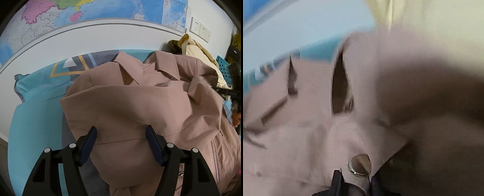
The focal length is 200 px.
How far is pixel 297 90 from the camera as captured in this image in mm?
277

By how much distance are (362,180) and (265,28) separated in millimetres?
341

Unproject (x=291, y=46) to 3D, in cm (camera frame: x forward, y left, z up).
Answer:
(34.5, 12.8, 9.7)

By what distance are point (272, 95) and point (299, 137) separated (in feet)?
0.45

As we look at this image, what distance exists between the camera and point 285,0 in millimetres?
275

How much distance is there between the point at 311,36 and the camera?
315 millimetres

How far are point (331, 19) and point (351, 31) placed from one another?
36 millimetres

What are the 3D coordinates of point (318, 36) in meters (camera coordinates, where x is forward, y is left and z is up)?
(0.311, 0.071, 0.101)

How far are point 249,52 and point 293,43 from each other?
14.3cm

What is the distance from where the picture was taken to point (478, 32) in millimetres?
100

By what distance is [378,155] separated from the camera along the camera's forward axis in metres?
0.11

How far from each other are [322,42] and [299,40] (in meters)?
0.05

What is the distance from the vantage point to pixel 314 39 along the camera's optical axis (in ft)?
1.04

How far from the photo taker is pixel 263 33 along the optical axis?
34.1cm

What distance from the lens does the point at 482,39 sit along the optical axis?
9.9 centimetres

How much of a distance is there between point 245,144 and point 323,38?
19.9 cm

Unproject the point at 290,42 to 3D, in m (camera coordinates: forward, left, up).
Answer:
(0.339, 0.128, 0.104)

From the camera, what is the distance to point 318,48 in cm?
31.8
